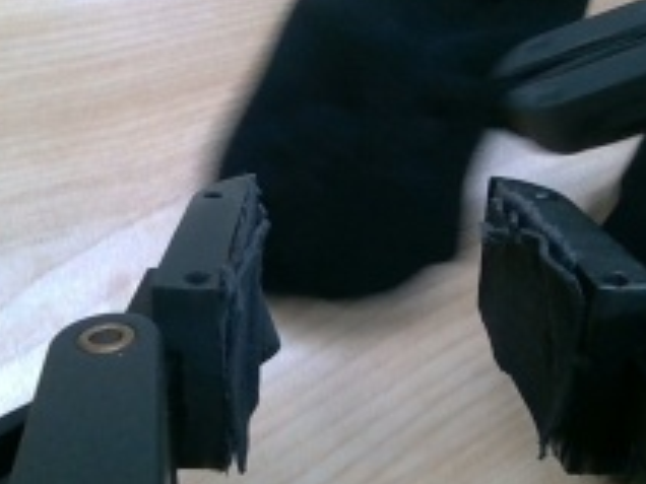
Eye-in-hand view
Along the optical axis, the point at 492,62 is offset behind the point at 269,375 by 3.7cm.
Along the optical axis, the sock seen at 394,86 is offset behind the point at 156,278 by 11.0cm.
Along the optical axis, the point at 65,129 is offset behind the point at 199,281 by 9.5cm.
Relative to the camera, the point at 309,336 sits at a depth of 16.9cm.
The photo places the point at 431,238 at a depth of 18.2cm.
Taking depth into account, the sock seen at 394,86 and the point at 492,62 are 3.5cm apart.
